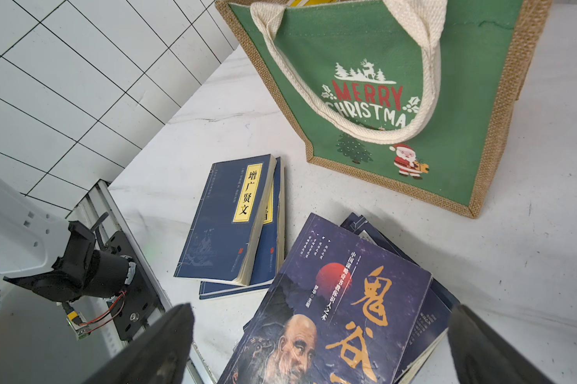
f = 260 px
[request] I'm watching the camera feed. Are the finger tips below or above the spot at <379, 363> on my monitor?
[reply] Above
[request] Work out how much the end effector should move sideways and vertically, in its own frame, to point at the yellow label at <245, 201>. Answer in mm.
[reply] left by 115, down by 131
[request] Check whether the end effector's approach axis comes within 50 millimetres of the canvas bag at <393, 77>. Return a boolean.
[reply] False
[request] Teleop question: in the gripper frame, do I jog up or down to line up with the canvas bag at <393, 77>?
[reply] up
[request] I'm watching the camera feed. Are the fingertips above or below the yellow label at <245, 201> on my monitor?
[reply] Below
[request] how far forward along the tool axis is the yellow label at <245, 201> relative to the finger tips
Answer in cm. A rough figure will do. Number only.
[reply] 27
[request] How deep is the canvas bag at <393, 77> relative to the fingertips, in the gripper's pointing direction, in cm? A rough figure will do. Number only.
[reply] 16
